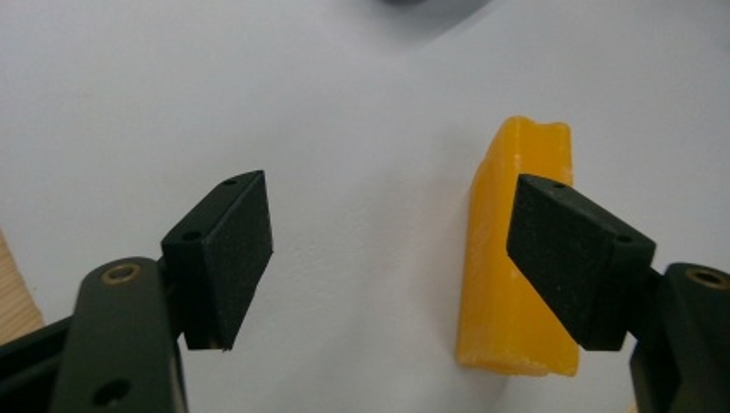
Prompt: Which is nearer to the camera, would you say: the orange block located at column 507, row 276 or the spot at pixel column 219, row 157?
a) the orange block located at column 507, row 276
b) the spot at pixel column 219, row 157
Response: a

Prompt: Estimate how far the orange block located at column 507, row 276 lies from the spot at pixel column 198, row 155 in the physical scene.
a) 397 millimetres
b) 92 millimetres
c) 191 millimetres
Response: c

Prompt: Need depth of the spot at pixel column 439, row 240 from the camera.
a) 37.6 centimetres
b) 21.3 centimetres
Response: b

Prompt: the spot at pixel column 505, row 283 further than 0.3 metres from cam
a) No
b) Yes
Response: a

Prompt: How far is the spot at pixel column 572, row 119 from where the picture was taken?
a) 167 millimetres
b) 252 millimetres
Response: b

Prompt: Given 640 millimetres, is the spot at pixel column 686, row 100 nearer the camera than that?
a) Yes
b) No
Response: a

